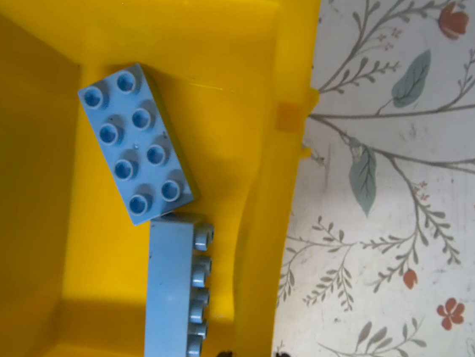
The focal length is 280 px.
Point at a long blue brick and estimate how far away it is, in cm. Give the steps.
Pixel: (122, 102)
Opposite edges: (104, 158), (172, 129)
Apparent span = √((172 - 104)² + (158 - 129)²) = 74 px
Physical span ≈ 3.4 cm
Distance from the camera = focal length · physical span / apparent span = 280 · 3.4 / 74 = 12.9 cm
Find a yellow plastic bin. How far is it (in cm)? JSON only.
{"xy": [6, 250], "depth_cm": 11.8}
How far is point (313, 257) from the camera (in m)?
0.163
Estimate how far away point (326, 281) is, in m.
0.164
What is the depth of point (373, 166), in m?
0.158
